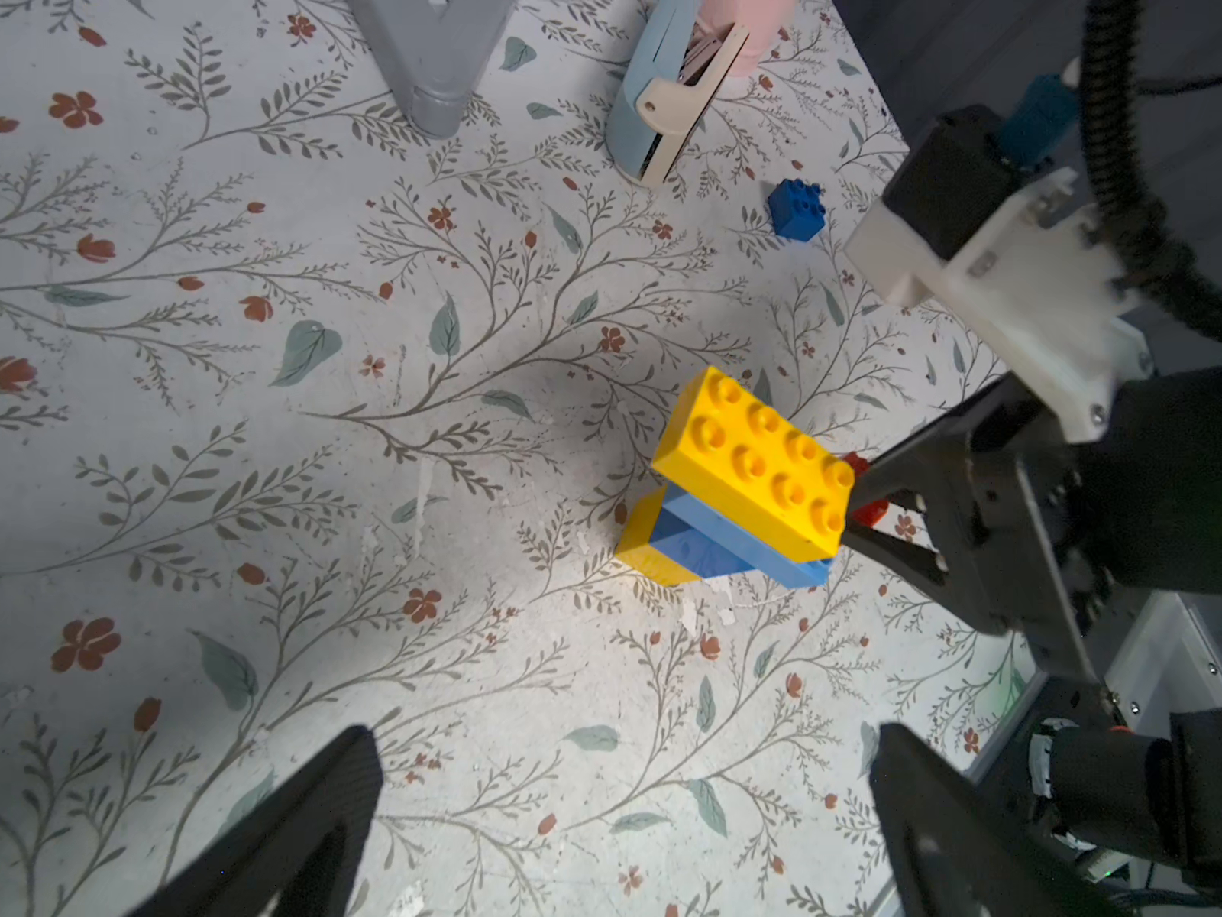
What's the range from the camera to the loose blue brick at pixel (800, 208)?
[1] 36.6 cm [2] 60.0 cm
[1]
Estimate the loose blue brick at pixel (800, 208)'s real width, not how big it looks in the image.
[1] 6.3 cm [2] 4.1 cm
[2]
How far is the loose blue brick at pixel (800, 208) to the yellow toy block at pixel (748, 486)?
[1] 57.8 cm [2] 28.5 cm
[2]
